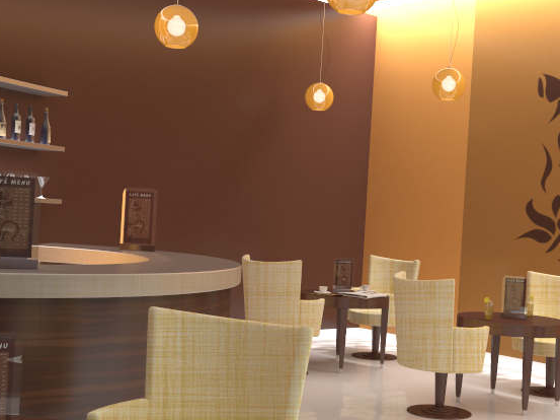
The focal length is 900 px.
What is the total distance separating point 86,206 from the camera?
798 cm

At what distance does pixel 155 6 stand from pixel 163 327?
223 inches

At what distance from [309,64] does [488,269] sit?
119 inches

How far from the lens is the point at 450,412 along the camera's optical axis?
6.49 meters

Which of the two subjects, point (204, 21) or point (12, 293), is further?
point (204, 21)

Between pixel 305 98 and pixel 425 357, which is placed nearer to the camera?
pixel 425 357

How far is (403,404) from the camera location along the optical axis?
6.80m

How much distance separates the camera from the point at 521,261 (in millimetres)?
8812

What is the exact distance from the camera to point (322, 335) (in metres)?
10.4

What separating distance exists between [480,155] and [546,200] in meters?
0.97

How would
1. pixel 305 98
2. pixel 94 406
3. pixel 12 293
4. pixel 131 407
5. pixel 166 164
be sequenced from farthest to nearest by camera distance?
pixel 305 98 > pixel 166 164 > pixel 94 406 > pixel 12 293 > pixel 131 407

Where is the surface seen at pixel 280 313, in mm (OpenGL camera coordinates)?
(2, -878, -7597)

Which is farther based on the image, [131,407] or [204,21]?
[204,21]

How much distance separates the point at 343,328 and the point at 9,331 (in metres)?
4.64

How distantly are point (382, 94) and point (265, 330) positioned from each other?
24.5ft

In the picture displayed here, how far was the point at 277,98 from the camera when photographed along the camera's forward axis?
32.0 ft

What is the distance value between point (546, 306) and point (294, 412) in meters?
5.33

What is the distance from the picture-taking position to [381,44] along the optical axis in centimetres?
1057

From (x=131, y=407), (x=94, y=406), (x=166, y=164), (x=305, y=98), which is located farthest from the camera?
(x=305, y=98)

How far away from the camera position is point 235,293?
31.0ft

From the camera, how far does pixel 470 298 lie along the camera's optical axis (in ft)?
30.5

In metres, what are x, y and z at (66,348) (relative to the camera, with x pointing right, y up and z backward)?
(-0.89, -0.58, -3.83)

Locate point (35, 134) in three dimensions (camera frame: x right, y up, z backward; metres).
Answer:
(-1.97, 0.61, -7.45)
